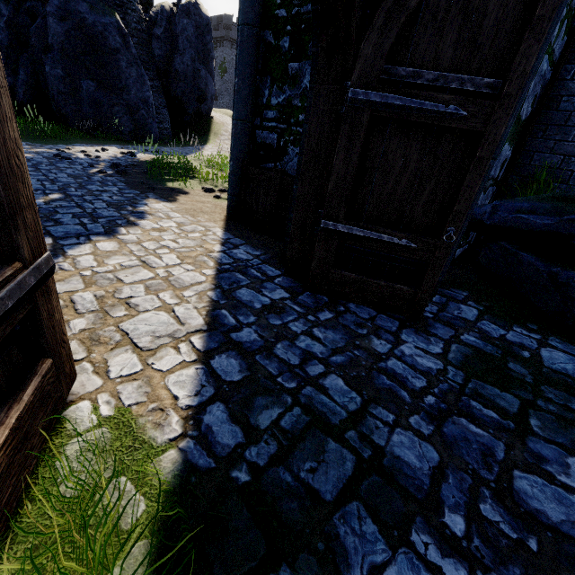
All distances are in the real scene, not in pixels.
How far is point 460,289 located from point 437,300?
54 centimetres

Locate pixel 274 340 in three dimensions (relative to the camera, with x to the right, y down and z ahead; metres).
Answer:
(-0.12, 0.48, 2.63)

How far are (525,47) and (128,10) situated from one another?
25.6 metres

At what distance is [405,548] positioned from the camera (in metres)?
1.38

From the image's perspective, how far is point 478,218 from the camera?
4070mm

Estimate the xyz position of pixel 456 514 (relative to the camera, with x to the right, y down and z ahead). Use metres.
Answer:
(0.92, 1.23, 1.55)

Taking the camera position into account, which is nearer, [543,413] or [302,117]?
[543,413]

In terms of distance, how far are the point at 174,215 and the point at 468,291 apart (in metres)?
5.15

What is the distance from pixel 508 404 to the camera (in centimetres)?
229

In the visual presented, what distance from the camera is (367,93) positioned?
253cm

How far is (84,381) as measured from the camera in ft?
6.32

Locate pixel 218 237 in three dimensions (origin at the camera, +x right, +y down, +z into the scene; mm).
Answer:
(-1152, -836, 4820)

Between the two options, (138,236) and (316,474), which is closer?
(316,474)

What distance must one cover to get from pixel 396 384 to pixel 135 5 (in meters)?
27.0

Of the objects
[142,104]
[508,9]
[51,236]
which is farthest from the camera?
[142,104]

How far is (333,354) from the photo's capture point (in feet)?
8.48

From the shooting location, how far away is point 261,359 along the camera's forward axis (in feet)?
7.80

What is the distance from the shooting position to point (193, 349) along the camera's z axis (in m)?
2.35

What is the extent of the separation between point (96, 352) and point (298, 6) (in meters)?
5.19

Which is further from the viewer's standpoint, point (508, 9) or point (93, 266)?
point (93, 266)

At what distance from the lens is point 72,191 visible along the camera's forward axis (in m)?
5.86

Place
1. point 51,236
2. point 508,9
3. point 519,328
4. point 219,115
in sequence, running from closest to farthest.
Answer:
point 508,9, point 519,328, point 51,236, point 219,115

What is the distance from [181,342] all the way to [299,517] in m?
1.52
